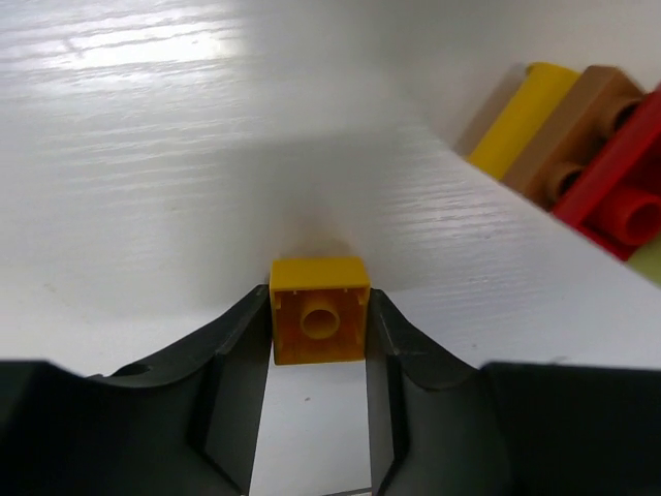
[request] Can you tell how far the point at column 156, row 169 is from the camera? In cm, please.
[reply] Around 12.7 cm.
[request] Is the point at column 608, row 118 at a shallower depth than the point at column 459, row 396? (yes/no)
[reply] No
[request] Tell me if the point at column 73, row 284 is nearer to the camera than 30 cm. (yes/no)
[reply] Yes
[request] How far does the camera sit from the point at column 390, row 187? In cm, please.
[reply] The camera is 13.8 cm from the point at column 390, row 187.
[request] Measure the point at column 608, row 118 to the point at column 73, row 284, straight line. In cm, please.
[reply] It's about 16.4 cm.
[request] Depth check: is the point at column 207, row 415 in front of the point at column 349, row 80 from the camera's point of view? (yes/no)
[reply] Yes
